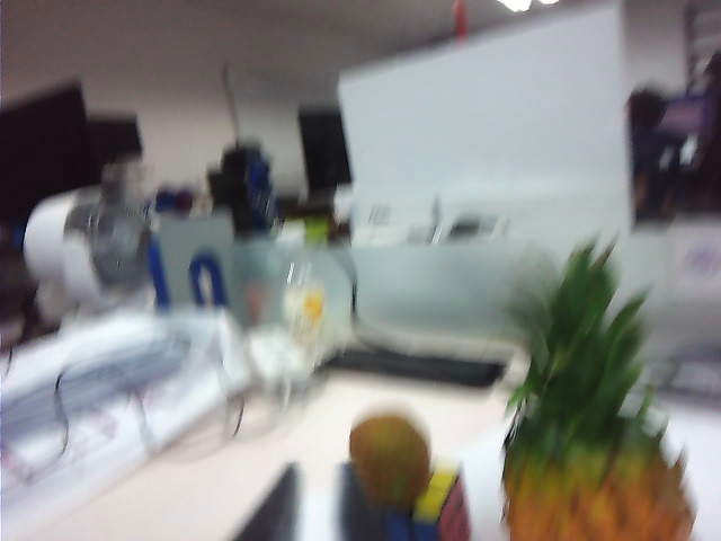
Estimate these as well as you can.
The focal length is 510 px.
does the gripper need to shift left to line up with the pineapple at (589, 476)
Reply YES or NO.
NO

How far should the end effector advance along its axis to be level with the pineapple at (589, 476)?
10.7 centimetres

According to the camera on the gripper, do we move up or down to point at the pineapple at (589, 476)?
down

